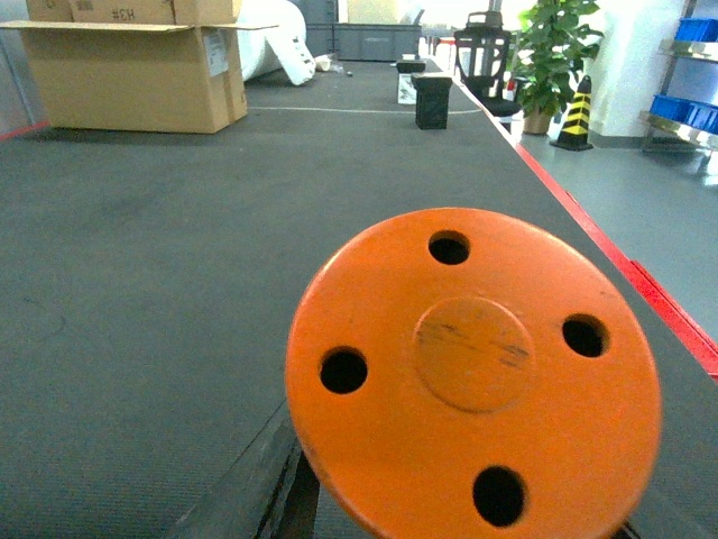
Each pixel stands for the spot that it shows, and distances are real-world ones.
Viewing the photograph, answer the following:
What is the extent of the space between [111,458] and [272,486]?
335 mm

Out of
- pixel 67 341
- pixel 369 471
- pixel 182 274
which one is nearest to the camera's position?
pixel 369 471

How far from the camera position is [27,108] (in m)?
1.235

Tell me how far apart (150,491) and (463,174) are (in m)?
0.794

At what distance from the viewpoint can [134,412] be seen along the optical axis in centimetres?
37.1

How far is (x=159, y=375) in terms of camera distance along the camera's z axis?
40.8 cm

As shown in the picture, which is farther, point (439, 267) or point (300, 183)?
point (300, 183)

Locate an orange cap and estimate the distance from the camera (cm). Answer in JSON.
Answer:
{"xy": [470, 371], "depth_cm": 7.3}

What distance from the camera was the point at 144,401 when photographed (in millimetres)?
381

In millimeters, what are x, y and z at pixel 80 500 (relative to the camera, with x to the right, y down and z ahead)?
(-197, 151, 308)

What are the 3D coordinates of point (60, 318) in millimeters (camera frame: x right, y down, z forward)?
(-328, 41, 478)

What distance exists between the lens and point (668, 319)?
0.502 metres

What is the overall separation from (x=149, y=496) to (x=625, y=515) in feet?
1.087

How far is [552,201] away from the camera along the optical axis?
81.7 cm

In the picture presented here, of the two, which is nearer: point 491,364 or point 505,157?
point 491,364

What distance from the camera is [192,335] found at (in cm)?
45.9

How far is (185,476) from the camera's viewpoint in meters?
0.324

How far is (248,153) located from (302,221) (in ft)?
1.335
